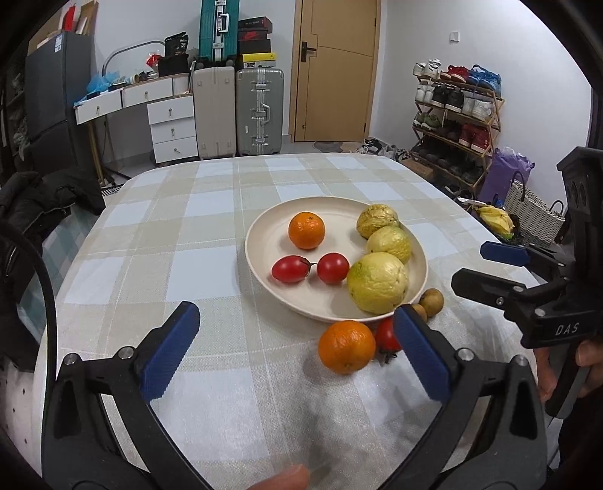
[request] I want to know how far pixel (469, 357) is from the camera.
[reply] about 0.06 m
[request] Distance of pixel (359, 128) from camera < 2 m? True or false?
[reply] false
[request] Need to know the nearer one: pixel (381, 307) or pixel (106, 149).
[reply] pixel (381, 307)
